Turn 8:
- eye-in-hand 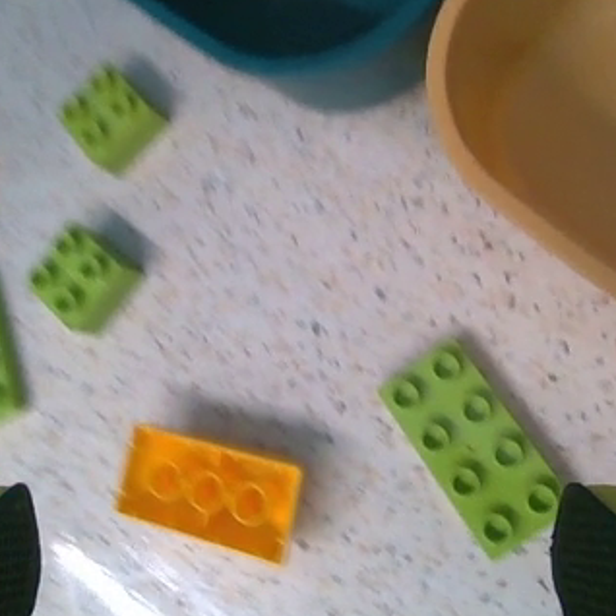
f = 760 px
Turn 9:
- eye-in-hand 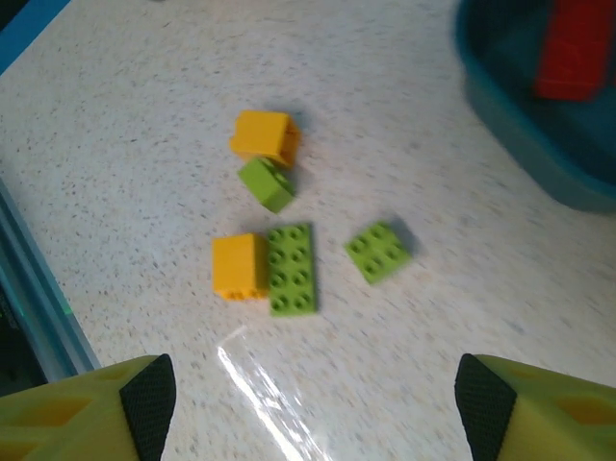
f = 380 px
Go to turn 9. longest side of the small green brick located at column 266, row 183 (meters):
0.04
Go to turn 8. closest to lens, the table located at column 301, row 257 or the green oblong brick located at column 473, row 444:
green oblong brick
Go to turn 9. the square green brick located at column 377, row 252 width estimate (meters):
0.03
